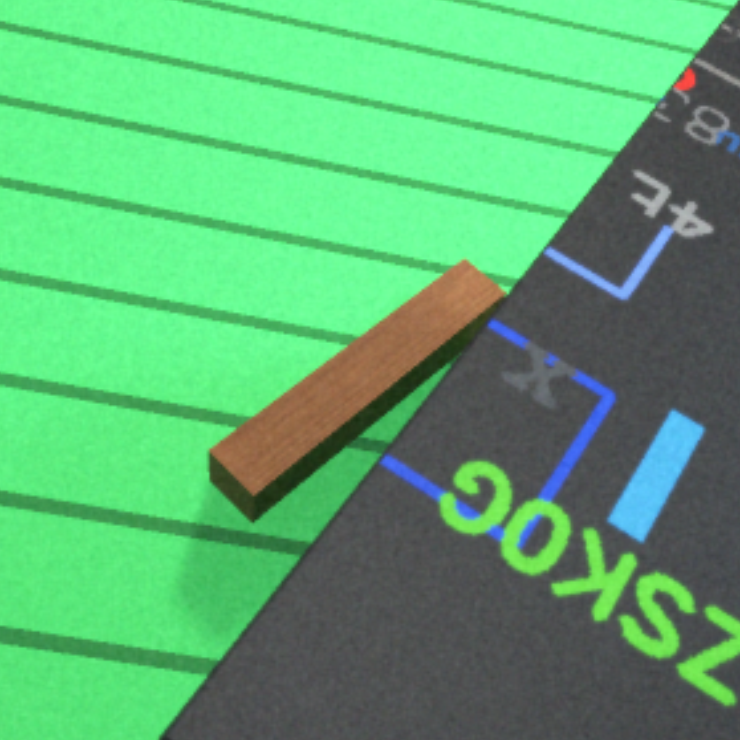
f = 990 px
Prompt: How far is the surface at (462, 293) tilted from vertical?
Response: 90 degrees

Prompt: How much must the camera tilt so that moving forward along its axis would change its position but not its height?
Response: 56 degrees

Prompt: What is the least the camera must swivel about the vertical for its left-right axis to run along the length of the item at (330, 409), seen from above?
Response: 45 degrees

